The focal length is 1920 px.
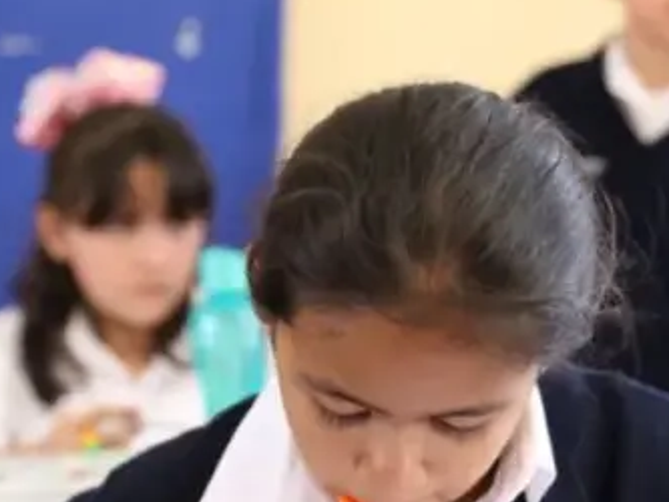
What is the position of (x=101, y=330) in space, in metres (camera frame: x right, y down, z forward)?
(-0.28, 0.09, 2.31)

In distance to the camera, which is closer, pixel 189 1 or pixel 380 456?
pixel 380 456

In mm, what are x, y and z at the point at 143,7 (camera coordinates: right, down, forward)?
(-298, -383, 3058)

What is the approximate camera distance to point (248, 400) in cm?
110

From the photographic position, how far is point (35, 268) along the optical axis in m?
2.38

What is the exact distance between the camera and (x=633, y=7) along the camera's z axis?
220 centimetres

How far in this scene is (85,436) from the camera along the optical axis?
2.00 meters

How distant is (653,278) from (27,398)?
2.43 feet

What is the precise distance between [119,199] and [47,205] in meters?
0.12

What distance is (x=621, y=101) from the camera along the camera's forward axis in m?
2.19

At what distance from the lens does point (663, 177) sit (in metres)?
2.14

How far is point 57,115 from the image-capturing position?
8.35 ft

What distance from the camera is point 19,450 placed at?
5.90ft

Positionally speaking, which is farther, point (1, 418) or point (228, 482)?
point (1, 418)

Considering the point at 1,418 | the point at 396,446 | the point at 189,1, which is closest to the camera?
the point at 396,446

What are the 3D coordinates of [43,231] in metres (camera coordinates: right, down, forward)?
(-0.35, -0.02, 2.36)

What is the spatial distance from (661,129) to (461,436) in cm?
126

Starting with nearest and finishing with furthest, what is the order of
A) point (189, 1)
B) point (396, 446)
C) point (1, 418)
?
point (396, 446)
point (1, 418)
point (189, 1)

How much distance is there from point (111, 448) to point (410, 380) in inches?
35.3

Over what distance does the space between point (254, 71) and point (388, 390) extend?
222cm

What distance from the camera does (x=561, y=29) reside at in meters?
3.37

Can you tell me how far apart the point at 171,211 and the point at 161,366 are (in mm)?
182

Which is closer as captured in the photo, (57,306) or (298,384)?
(298,384)
